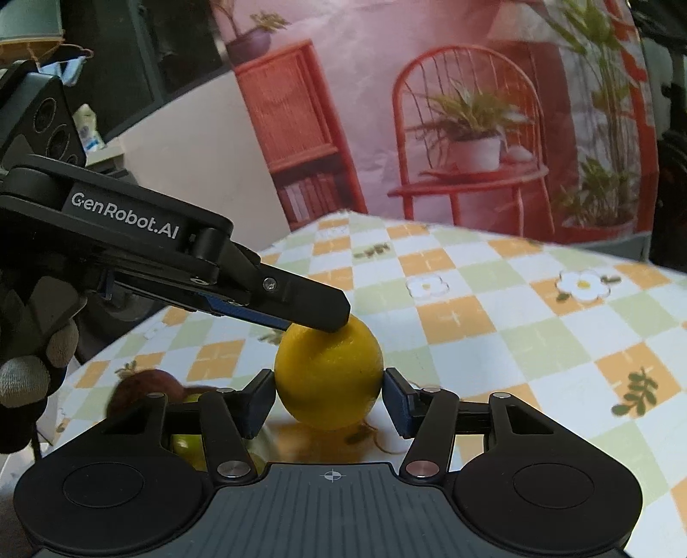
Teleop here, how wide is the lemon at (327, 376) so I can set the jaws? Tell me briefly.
roughly 44 mm
